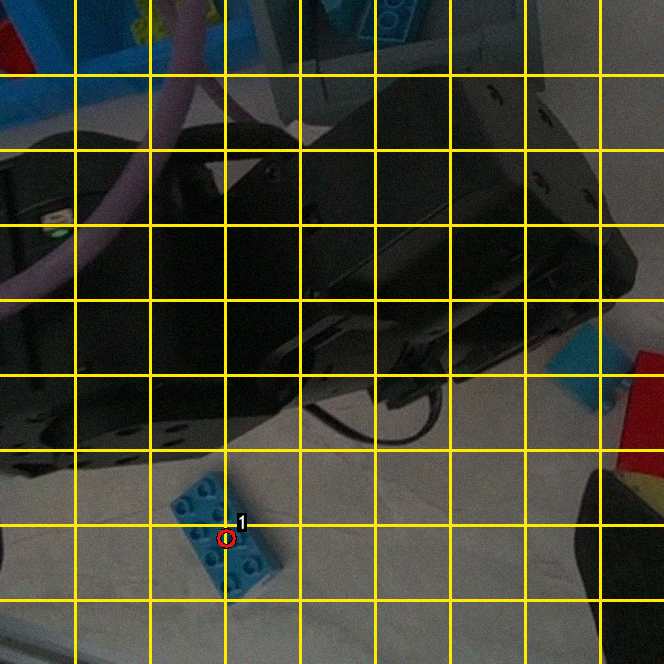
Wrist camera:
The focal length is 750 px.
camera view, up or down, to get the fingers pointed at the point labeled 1 down
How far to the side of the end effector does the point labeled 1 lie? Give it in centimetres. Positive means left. 2.8
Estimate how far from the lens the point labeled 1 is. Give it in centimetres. 40.1
